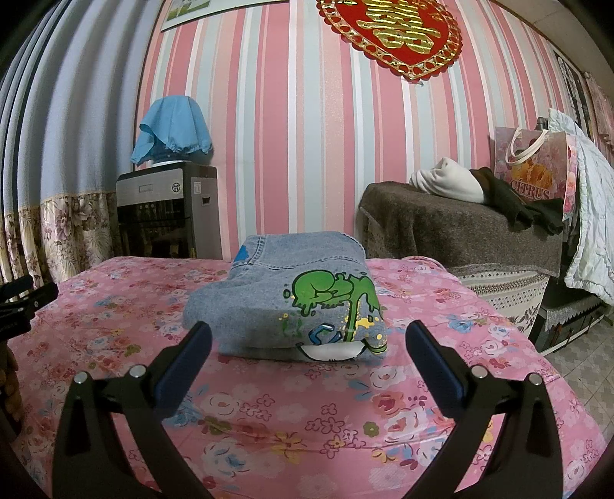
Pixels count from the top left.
the spot at (298, 63) distance from lens ... 836 mm
the spot at (311, 345) distance to camera ... 225 mm
estimated depth of the spot at (229, 266) ... 563 mm
range to the spot at (348, 401) ... 180 mm
the spot at (470, 396) depth (from camera) ... 53 mm
the spot at (312, 337) z distance from camera ... 221 mm
depth at the spot at (195, 127) ... 775 mm
